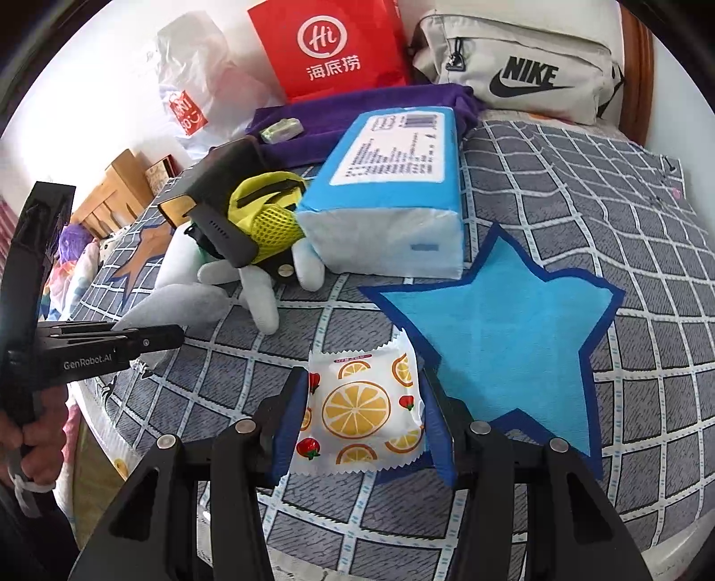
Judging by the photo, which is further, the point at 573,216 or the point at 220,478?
the point at 573,216

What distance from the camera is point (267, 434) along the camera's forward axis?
0.070 metres

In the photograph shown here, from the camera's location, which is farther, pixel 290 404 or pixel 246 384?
pixel 246 384

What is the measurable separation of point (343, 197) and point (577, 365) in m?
0.150

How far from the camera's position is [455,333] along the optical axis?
0.137 m

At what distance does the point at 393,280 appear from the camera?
0.169m

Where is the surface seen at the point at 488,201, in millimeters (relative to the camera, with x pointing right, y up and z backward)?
(98, 80, -188)

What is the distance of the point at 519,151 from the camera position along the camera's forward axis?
0.222 meters

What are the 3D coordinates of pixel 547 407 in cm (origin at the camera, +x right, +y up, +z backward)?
(8.6, -4.8, -10.1)

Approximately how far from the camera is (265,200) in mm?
208

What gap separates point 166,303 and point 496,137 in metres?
0.361

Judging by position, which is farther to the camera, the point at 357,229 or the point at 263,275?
the point at 263,275

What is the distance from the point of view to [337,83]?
360 millimetres

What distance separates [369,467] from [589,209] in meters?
0.231

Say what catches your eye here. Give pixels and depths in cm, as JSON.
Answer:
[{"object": "crinkly orange-print snack packet", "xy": [362, 407], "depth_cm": 10.7}, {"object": "blue star", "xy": [501, 331], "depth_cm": 13.0}]

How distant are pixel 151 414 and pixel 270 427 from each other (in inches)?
6.39

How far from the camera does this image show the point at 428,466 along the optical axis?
0.335 feet

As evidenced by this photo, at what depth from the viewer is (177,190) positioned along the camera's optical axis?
22.6 cm
